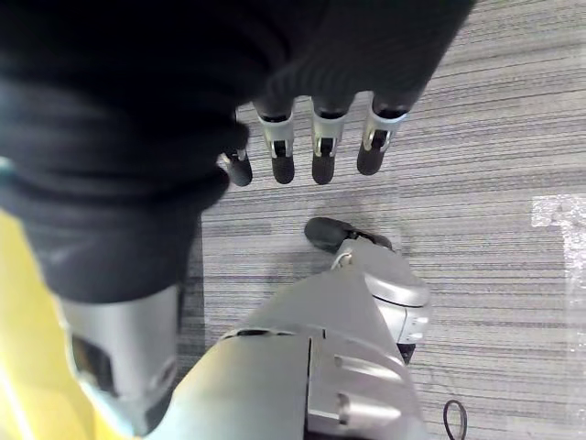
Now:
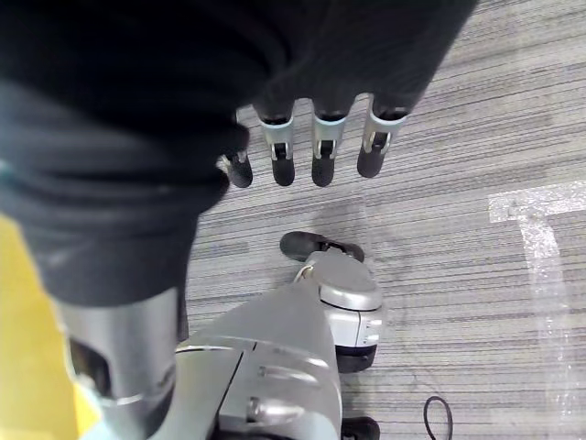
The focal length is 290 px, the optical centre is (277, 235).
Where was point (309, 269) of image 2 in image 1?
[347, 256]
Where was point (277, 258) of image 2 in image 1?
[301, 242]
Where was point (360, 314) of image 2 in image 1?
[406, 310]
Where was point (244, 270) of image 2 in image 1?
[263, 253]
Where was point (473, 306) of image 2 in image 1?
[502, 311]
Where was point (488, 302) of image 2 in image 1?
[519, 308]
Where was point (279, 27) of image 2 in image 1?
on the gripper
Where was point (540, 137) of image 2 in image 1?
out of view
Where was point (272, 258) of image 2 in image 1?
[294, 242]
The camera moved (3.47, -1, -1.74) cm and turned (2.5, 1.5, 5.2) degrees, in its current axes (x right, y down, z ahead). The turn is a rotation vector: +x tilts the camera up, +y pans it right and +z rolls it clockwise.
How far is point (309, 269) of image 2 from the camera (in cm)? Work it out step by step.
Match in image 1: (347, 256)
Lens distortion: small
Without the rotation = (347, 256) rotated by (-2.5, -1.5, -5.2) degrees = (341, 263)
Disparity in x = 341 - 309 = 32 px
Pixels from centre = 341 - 277 = 64 px
Depth = (focal length * move right - pixels from centre * move ahead) / disparity = (290 * 3.47 - 64 * (-1.74)) / 32 = (1006.3 - (-111.36)) / 32 = 1117.66 / 32 = 34.9 cm
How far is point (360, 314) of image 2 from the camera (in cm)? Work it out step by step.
Match in image 1: (406, 310)
Lens distortion: small
Without the rotation = (406, 310) rotated by (-2.5, -1.5, -5.2) degrees = (405, 311)
Disparity in x = 405 - 360 = 45 px
Pixels from centre = 405 - 277 = 128 px
Depth = (focal length * move right - pixels from centre * move ahead) / disparity = (290 * 3.47 - 128 * (-1.74)) / 45 = (1006.3 - (-222.72)) / 45 = 1229.02 / 45 = 27.3 cm
